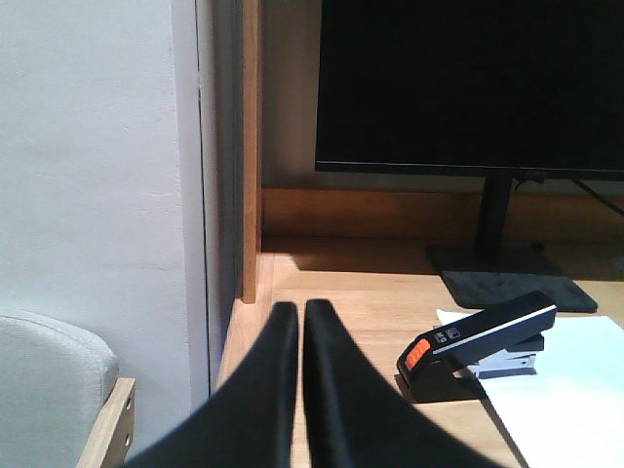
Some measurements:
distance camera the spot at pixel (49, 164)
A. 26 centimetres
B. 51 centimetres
B
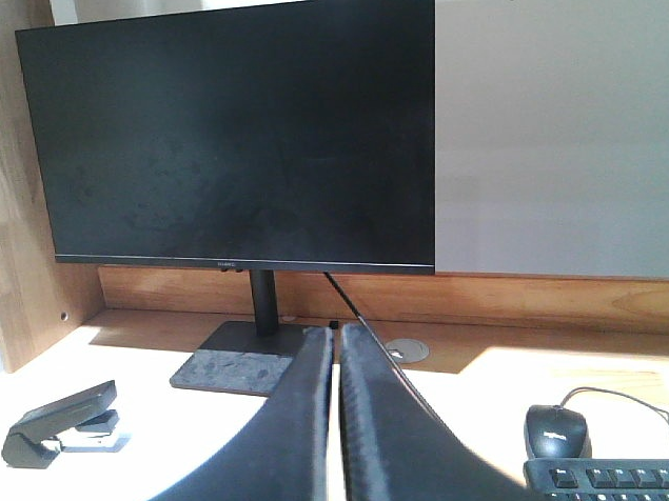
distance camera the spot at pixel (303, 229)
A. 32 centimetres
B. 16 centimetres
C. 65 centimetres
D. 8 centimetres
C
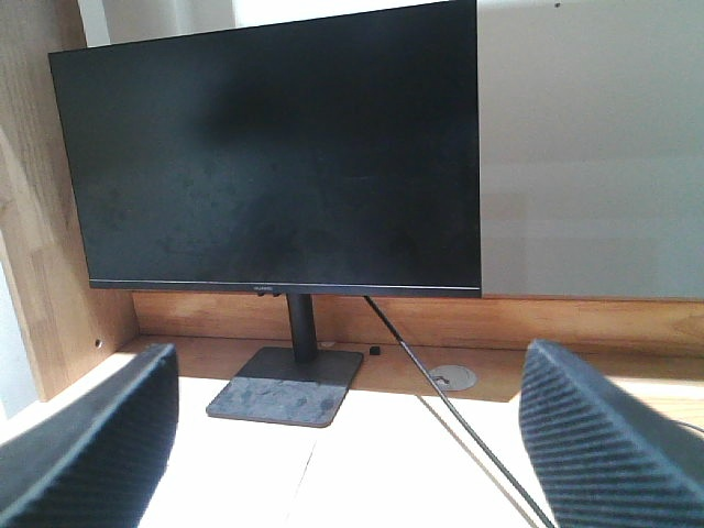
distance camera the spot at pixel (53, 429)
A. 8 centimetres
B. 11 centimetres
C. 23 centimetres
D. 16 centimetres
A
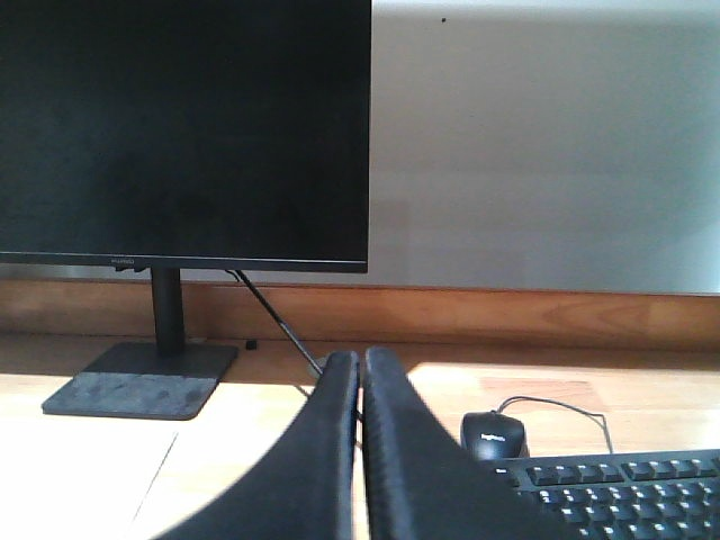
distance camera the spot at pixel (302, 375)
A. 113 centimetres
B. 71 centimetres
B
